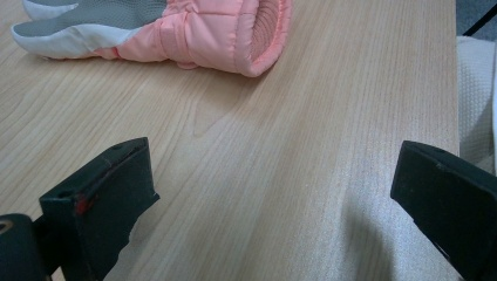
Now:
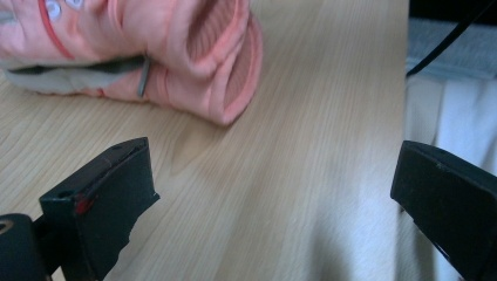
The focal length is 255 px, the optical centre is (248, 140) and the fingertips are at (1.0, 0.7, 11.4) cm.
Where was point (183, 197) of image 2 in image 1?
[207, 161]
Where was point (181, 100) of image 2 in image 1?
[203, 53]
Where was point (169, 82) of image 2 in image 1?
[189, 33]
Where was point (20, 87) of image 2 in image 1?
[31, 51]
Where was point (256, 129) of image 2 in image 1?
[286, 87]
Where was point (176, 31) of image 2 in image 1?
out of view
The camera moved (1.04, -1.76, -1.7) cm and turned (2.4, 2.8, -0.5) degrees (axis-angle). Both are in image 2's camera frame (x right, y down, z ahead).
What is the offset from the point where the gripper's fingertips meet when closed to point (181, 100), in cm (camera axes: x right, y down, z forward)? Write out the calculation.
In image 1: (203, 53)
Lens distortion: small
With the camera's turn undone = (203, 53) rotated by (-2.4, -2.8, 0.5) degrees = (191, 64)
Shift in y = 64 - 100 = -36 px
Pixels from centre = 64 - 140 = -76 px
Depth = (focal length × move down - pixels from centre × move ahead) / shift = (255 × (-1.76) - (-76) × (-1.7)) / (-36) = (-448.8 - 129.2) / (-36) = -578 / (-36) = 16.1 cm
Right of the camera = (x - centre x) × depth / focal length = (181 - 248) × 16.1 / 255 = -4.2 cm
Down from the camera = (y - centre y) × depth / focal length = (100 - 140) × 16.1 / 255 = -2.5 cm
From the fingertips = (right, down, depth) - fingertips = (-4.2, -2.5, 16.1) - (1.0, 0.7, 11.4) = (-5.2, -3.2, 4.7) cm
Between the fingers? no
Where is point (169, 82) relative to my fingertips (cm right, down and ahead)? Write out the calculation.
In image 1: (189, 33)
Lens distortion: small
With the camera's turn undone = (189, 33) rotated by (-2.4, -2.8, 0.5) degrees = (178, 44)
Shift in y = 44 - 82 = -38 px
Pixels from centre = 44 - 140 = -96 px
Depth = (focal length × move down - pixels from centre × move ahead) / shift = (255 × (-1.76) - (-96) × (-1.7)) / (-38) = (-448.8 - 163.2) / (-38) = -612 / (-38) = 16.1 cm
Right of the camera = (x - centre x) × depth / focal length = (169 - 248) × 16.1 / 255 = -5.0 cm
Down from the camera = (y - centre y) × depth / focal length = (82 - 140) × 16.1 / 255 = -3.7 cm
From the fingertips = (right, down, depth) - fingertips = (-5.0, -3.7, 16.1) - (1.0, 0.7, 11.4) = (-6.0, -4.4, 4.7) cm
Between the fingers? no
